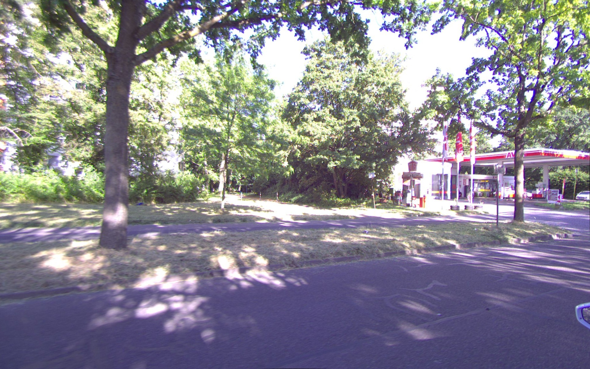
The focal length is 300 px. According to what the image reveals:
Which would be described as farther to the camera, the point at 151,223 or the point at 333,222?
the point at 333,222

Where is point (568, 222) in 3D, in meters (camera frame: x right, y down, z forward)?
(14.19, 1.80, 15.79)

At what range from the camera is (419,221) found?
540 inches

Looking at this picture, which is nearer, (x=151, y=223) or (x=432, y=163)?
(x=151, y=223)

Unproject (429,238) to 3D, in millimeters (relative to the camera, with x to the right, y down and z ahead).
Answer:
(3915, 1466, 8989)

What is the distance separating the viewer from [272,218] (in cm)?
1375

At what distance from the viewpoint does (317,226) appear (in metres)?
11.8

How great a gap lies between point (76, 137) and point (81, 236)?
1591cm

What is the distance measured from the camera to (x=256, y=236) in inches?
334

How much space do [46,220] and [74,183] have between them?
1012 centimetres

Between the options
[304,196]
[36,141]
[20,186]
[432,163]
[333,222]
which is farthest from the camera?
[432,163]

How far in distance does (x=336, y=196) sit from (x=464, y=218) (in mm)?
10752

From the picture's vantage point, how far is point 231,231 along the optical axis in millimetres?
9392

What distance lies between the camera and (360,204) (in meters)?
22.9

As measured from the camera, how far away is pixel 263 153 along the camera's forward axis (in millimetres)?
17073

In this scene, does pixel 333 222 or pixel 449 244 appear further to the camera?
pixel 333 222

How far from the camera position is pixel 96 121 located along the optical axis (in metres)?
19.9

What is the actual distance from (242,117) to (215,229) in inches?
199

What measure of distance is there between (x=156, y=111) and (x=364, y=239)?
22006mm

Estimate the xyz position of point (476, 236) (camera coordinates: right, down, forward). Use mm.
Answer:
(5932, 1567, 9999)

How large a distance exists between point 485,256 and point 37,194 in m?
21.9

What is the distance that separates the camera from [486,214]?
18.7 metres

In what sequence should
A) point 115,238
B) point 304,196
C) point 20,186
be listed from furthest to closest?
point 304,196, point 20,186, point 115,238
